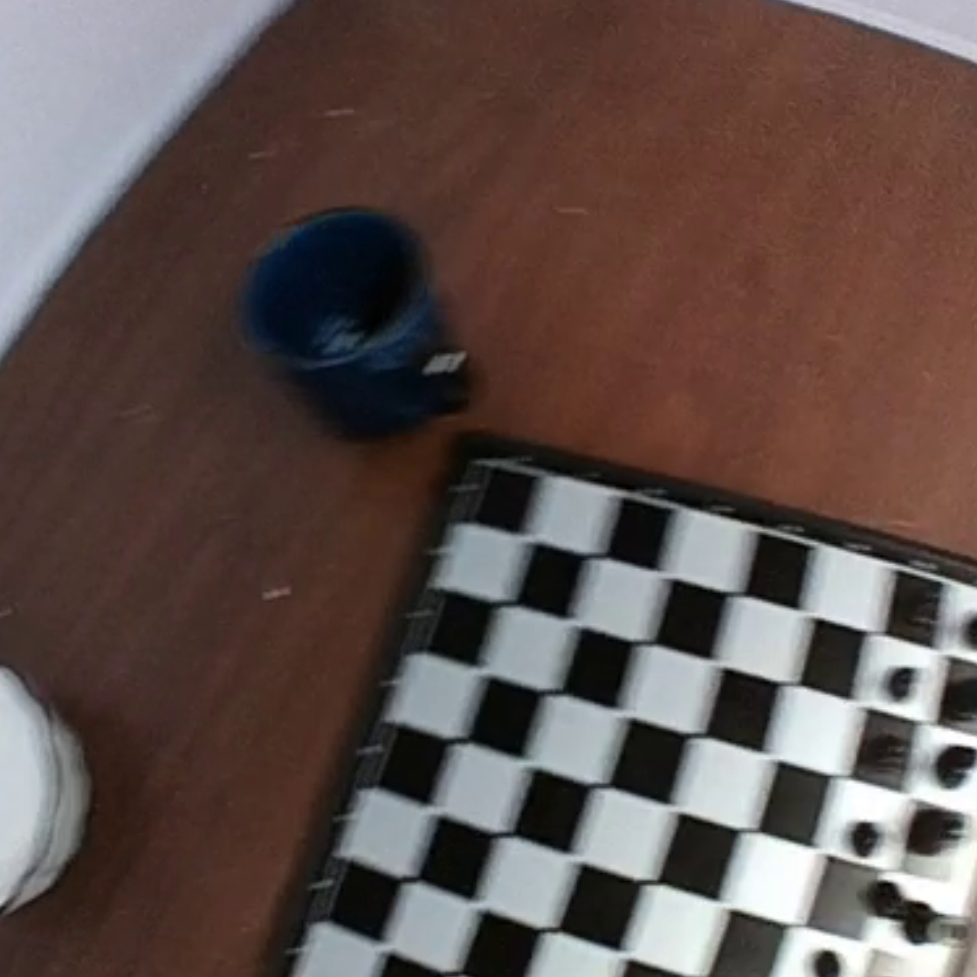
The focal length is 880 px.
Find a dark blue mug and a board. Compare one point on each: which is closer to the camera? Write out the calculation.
Dark blue mug: pixel (341, 310), depth ≈ 45.0 cm
Board: pixel (650, 763), depth ≈ 34.9 cm
Compare the depths: 34.9 < 45.0
Closer: board
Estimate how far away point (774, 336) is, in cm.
40.8
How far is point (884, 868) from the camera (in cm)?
31.0
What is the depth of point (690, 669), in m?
0.357
